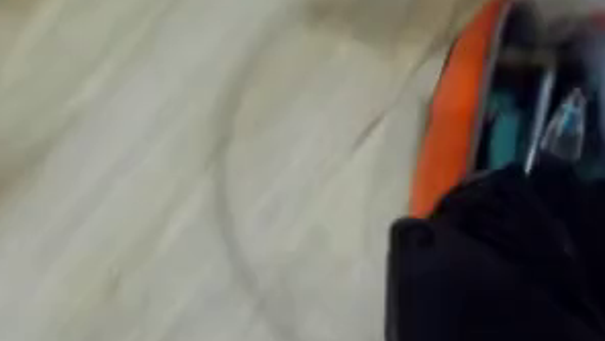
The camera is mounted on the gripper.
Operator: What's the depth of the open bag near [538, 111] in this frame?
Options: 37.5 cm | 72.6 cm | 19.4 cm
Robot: 37.5 cm
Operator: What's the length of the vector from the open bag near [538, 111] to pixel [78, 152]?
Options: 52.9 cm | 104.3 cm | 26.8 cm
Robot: 26.8 cm
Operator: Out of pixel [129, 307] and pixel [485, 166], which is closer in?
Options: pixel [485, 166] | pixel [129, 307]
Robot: pixel [485, 166]
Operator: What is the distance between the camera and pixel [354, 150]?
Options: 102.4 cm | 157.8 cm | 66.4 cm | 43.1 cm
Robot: 43.1 cm
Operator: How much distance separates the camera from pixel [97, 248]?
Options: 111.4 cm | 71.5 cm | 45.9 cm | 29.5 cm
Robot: 45.9 cm
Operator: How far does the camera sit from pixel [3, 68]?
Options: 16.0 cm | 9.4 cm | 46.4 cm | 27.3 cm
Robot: 46.4 cm
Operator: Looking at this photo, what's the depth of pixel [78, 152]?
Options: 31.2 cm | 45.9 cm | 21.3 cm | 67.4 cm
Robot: 45.9 cm
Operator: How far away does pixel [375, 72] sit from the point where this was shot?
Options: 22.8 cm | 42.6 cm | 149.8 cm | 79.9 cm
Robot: 42.6 cm
